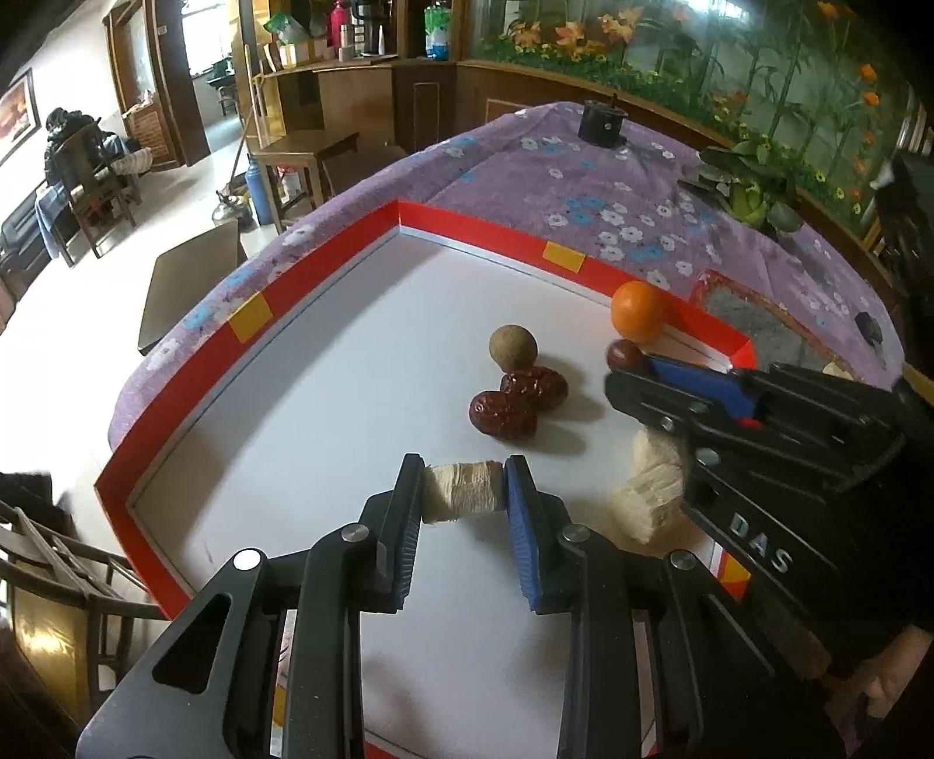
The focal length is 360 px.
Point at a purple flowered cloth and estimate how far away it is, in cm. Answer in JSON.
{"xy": [523, 172], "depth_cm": 32.5}
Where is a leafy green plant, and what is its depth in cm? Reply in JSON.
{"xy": [737, 180], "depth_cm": 27.9}
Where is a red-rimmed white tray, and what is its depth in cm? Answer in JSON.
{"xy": [355, 362], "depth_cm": 17.4}
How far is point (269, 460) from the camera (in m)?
0.140
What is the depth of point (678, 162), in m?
0.427
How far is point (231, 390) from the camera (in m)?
0.160
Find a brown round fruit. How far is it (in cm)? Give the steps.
Pixel: (513, 349)
Endpoints: (490, 351), (535, 342)
Span in pixels = √((535 - 490)² + (351 - 342)²) = 46 px
Real span ≈ 2.1 cm
Depth = focal length · real span / span in pixels = 360 · 2.1 / 46 = 16.4 cm
